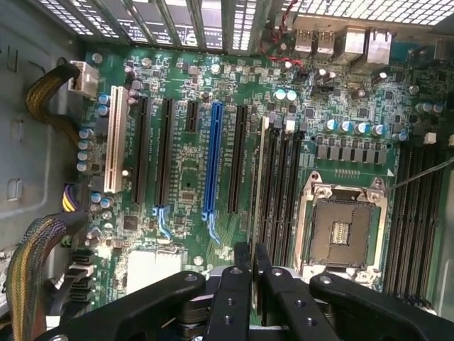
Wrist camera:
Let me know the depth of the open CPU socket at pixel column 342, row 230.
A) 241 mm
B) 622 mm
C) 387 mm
A
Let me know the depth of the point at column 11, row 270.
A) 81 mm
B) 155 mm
B
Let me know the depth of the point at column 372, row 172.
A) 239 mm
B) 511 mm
A
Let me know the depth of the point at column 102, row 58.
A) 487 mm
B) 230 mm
B
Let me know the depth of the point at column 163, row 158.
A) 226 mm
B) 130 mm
A
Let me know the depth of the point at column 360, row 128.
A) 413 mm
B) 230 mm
B
